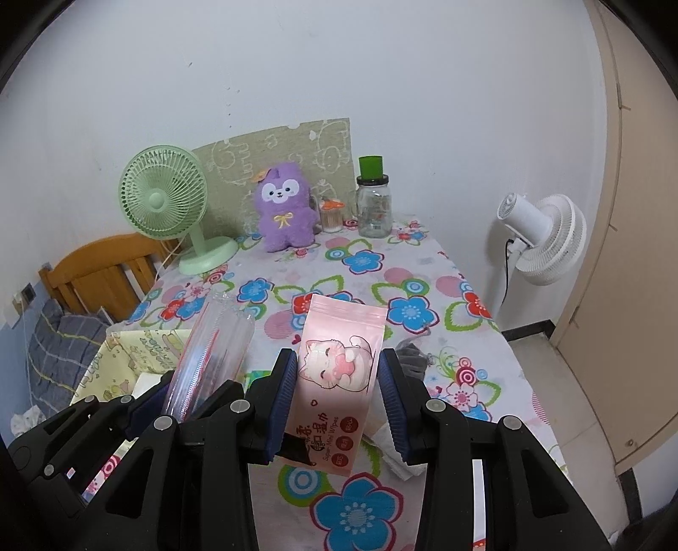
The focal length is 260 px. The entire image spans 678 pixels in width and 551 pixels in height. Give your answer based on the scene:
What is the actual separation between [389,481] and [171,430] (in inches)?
8.93

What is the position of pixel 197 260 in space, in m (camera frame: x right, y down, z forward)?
(-0.353, -0.074, 0.593)

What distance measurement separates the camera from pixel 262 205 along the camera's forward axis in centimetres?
58.9

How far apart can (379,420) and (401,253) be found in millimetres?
379

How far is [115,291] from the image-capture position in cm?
76.4

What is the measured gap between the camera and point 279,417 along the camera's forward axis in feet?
0.269

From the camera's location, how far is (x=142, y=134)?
499 mm

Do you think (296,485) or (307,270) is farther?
(307,270)

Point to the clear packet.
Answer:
(212,352)

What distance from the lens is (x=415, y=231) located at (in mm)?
620

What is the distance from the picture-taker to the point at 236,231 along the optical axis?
0.727 m

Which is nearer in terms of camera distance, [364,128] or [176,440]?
[176,440]

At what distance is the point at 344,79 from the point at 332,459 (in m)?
0.723

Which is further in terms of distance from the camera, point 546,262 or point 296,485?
point 546,262

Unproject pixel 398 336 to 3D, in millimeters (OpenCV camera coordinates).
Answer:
(87, 65, 357)

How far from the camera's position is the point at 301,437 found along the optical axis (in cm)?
11.5

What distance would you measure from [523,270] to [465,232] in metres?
0.234

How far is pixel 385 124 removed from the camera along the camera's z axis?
0.572 m
